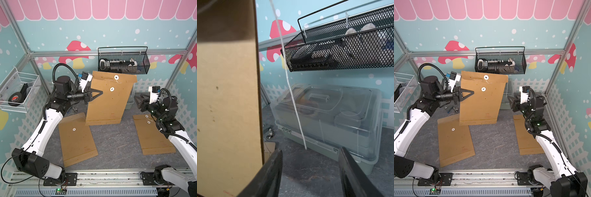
how far is the bag at (206, 111) away from the gripper tips
Measure in millimeters.
136 millimeters
